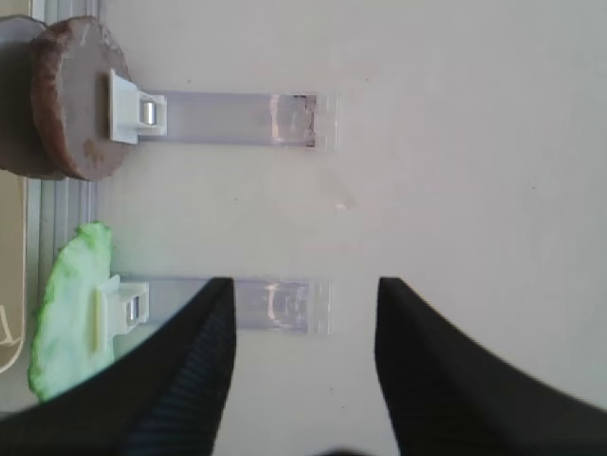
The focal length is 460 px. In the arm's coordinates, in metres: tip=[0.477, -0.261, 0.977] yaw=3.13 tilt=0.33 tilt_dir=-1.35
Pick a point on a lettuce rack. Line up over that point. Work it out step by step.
Lettuce rack: pixel (276, 304)
Going straight down, the gripper lands at: (325, 233)
Error right in the image ≈ -0.033 m
Error up in the image ≈ -0.050 m
Image right, in the arm's axes = (cos(yaw), sin(yaw)) = (cos(3.13), sin(3.13)) = (-1.000, 0.012)
Image up, in the arm's axes = (-sin(yaw), cos(yaw)) = (-0.012, -1.000)
Move = error right × image right + error up × image up = -0.033 × (-1.000, 0.012) + (-0.050) × (-0.012, -1.000) = (0.034, 0.050) m
Target = tip + move = (0.477, -0.261) + (0.034, 0.050) = (0.511, -0.211) m
Length of the move = √(0.034² + 0.050²) = 0.060 m
Lined up already (within 0.02 m)? 0.060 ≥ 0.02, so no
